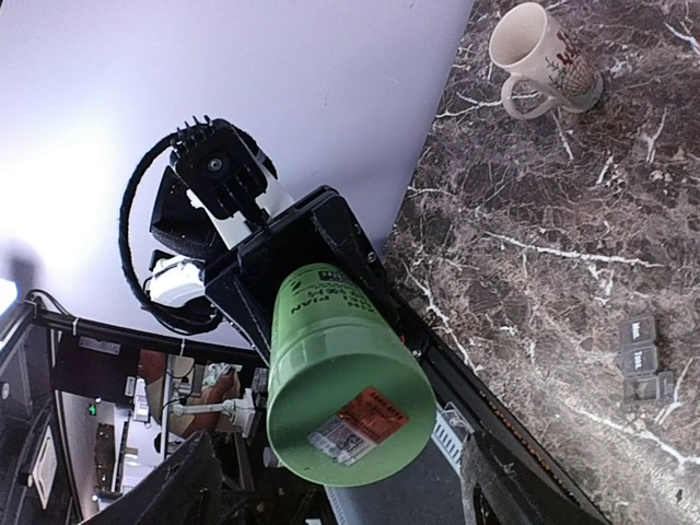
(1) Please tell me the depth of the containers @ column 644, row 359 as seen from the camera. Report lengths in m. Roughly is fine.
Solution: 0.26 meters
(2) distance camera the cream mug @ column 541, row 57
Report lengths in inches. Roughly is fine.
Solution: 13 inches
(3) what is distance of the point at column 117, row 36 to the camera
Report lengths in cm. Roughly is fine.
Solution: 52 centimeters
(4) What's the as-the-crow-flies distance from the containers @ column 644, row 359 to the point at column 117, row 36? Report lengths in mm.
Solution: 895 millimeters
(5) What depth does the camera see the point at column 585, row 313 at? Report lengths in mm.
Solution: 355 millimeters
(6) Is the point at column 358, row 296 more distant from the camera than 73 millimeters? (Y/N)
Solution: Y
